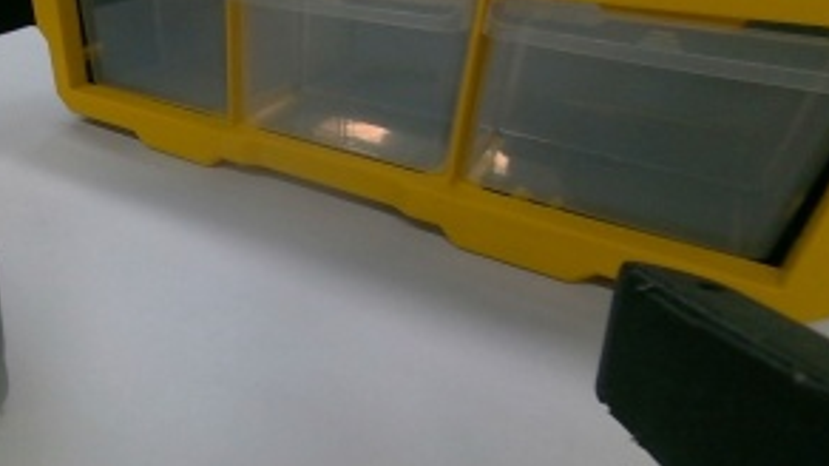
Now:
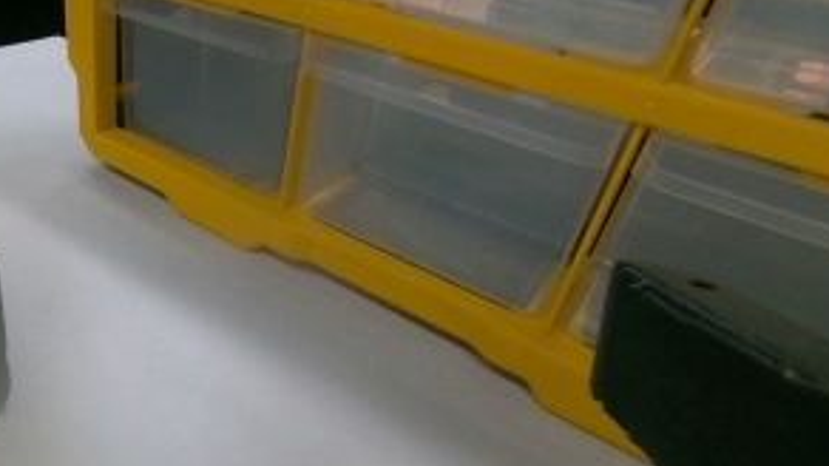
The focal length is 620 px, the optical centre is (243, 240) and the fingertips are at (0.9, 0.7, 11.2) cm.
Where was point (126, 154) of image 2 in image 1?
[99, 104]
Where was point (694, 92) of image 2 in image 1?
out of view
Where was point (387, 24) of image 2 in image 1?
out of view
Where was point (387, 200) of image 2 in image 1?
[324, 111]
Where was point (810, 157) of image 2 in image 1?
out of view
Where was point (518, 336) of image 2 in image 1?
[429, 191]
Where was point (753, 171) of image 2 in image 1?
[567, 12]
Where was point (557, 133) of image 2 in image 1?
[424, 10]
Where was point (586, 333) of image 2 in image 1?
[484, 179]
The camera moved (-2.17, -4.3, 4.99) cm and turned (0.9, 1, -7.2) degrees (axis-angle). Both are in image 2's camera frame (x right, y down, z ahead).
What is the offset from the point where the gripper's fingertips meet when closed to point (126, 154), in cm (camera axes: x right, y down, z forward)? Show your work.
Same point in image 1: (99, 104)
Lens distortion: small
Corrected for the turn = (99, 104) rotated by (-0.9, -1, 7.2) degrees = (106, 96)
Parallax in y = 96 - 154 = -58 px
Pixels from centre = 96 - 240 = -144 px
Depth = (focal length * move down - pixels from centre * move ahead) / parallax = (620 * (-4.3) - (-144) * 4.99) / (-58) = (-2666 - (-718.56)) / (-58) = -1947.44 / (-58) = 33.6 cm
Right of the camera = (x - centre x) * depth / focal length = (126 - 243) * 33.6 / 620 = -6.3 cm
Down from the camera = (y - centre y) * depth / focal length = (154 - 240) * 33.6 / 620 = -4.7 cm
Offset = (right, down, depth) - fingertips = (-6.3, -4.7, 33.6) - (0.9, 0.7, 11.2) = (-7.2, -5.4, 22.4) cm
Between the fingers? no
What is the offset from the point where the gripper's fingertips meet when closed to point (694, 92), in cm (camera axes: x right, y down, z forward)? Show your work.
Same point in image 1: out of view, so can't triangulate
Depth by eye: about 17.4 cm
Right of the camera: about 12.8 cm
Down from the camera: about -4.2 cm
Offset = (right, down, depth) - fingertips = (12.8, -4.2, 17.4) - (0.9, 0.7, 11.2) = (11.9, -4.9, 6.2) cm
Between the fingers? no
